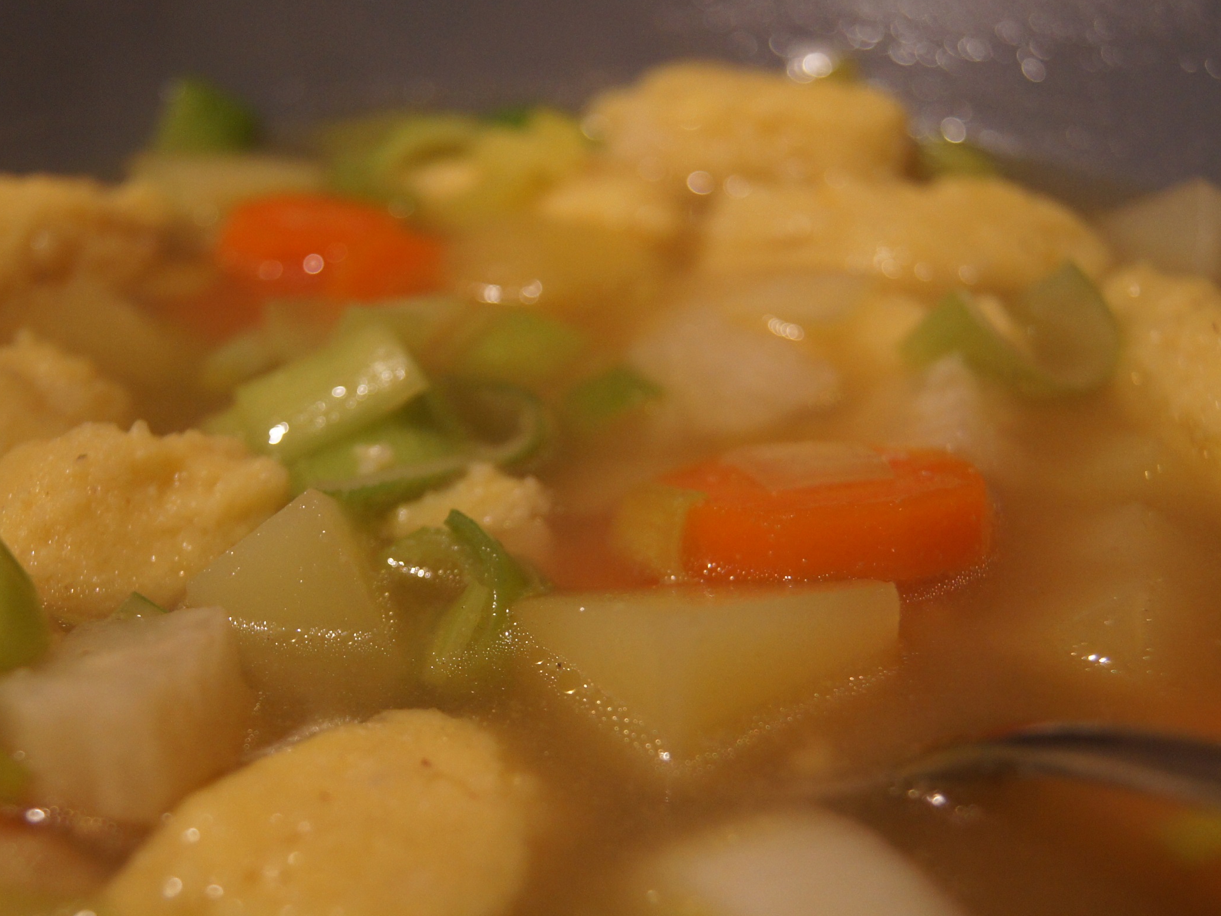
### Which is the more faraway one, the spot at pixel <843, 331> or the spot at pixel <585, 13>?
the spot at pixel <585, 13>

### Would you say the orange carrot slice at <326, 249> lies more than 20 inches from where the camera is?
no

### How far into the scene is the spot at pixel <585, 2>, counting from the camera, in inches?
10.5 inches

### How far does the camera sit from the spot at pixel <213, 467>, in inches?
7.0 inches

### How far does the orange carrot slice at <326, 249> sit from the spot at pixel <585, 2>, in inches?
2.5 inches

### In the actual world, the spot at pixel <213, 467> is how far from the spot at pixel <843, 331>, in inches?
3.0 inches

